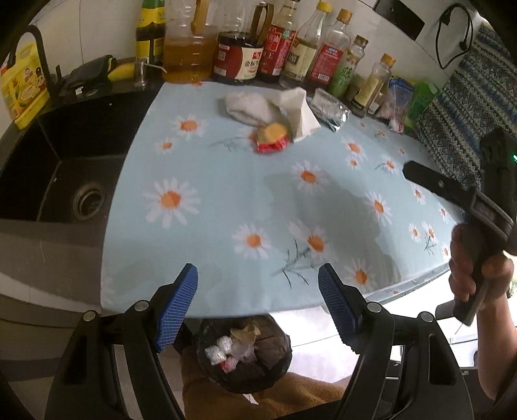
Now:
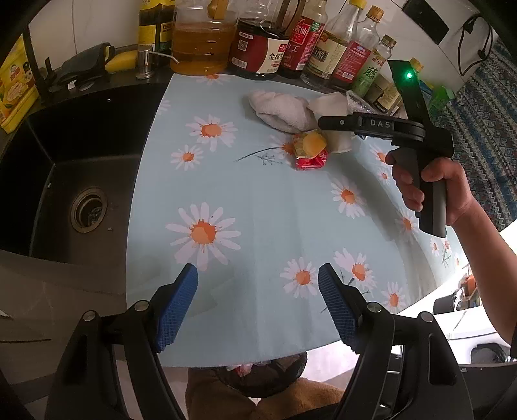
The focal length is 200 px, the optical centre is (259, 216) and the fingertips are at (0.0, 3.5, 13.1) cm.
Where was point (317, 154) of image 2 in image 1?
[277, 140]
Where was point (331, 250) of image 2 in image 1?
[285, 220]
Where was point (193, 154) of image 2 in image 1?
[171, 144]
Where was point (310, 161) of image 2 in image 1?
[270, 146]
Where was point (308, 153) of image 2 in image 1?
[268, 140]
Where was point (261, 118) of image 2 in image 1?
[231, 114]
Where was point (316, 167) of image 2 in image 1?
[275, 151]
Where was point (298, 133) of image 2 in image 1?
[264, 125]
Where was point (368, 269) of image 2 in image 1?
[327, 242]
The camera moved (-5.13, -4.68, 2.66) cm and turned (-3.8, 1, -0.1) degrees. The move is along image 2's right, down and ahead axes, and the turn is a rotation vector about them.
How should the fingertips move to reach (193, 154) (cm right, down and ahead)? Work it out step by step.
Same point in image 1: (171, 144)
Lens distortion: too large to triangulate
Depth ≈ 20.8 cm
Right of the camera ≈ -7.4 cm
Down from the camera ≈ -6.9 cm
From the fingertips = (right, down, depth) - fingertips = (-7.4, -6.9, 20.8) - (0.0, 3.5, 13.1) = (-7.4, -10.4, 7.7) cm
Between the fingers? no
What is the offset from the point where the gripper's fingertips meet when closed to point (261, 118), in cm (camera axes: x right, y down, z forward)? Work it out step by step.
Same point in image 1: (231, 114)
Lens distortion: too large to triangulate
Depth ≈ 24.4 cm
Right of the camera ≈ 0.3 cm
Down from the camera ≈ -13.1 cm
From the fingertips = (right, down, depth) - fingertips = (0.3, -13.1, 24.4) - (0.0, 3.5, 13.1) = (0.3, -16.6, 11.3) cm
Between the fingers? no
